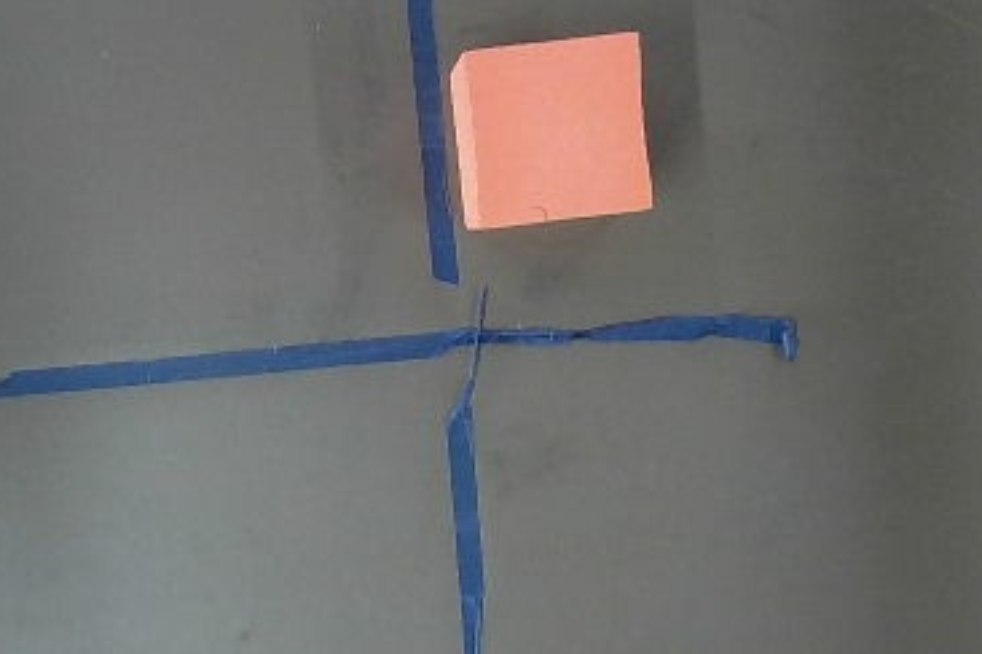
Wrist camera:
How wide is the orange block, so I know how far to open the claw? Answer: It's about 2.5 inches across.
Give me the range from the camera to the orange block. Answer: Roughly 16.8 inches from the viewpoint.
